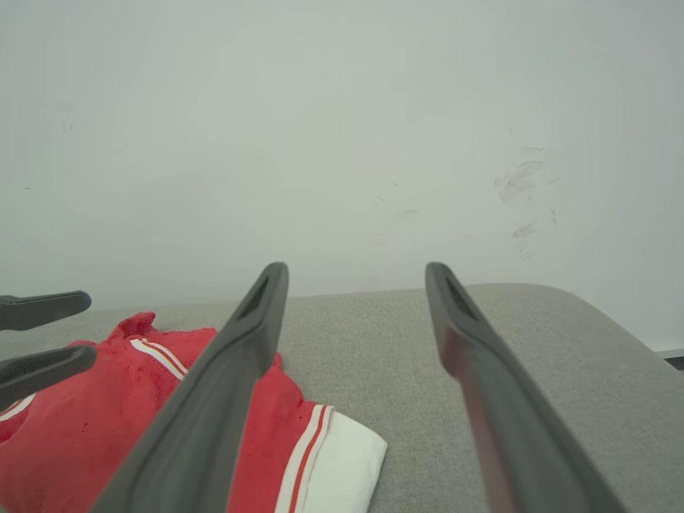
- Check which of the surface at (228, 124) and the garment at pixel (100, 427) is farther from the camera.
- The farther one is the surface at (228, 124).
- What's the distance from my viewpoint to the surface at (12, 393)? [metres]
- 0.139 metres.
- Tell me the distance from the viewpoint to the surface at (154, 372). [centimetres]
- Roughly 29.9 centimetres from the viewpoint.
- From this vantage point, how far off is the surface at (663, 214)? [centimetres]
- Looks like 60.6 centimetres.
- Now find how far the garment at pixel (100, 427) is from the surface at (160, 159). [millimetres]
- About 450 millimetres, straight-line.
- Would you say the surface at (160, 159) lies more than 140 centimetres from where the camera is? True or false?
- false
